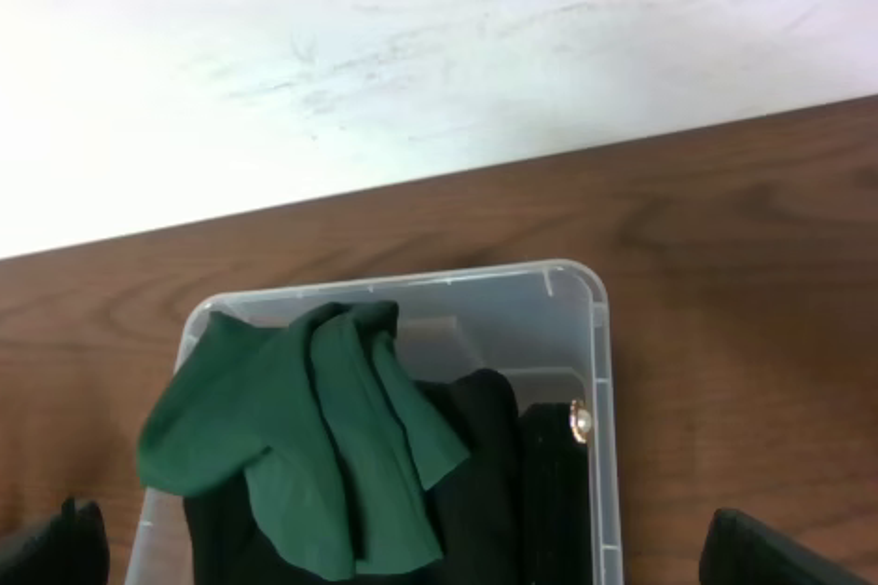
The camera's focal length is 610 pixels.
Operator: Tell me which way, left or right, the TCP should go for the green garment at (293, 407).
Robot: left
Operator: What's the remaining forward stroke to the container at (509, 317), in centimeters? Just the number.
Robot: 30.5
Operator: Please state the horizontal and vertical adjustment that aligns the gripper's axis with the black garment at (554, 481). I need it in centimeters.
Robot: 7.7 right, then 12.9 down
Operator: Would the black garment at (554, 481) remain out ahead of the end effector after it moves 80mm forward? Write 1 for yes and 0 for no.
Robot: 1
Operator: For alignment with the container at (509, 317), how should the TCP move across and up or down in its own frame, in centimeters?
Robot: 7.0 right, then 8.9 down
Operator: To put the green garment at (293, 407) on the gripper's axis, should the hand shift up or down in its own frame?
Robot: down
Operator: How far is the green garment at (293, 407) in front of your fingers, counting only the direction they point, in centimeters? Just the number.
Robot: 20.4
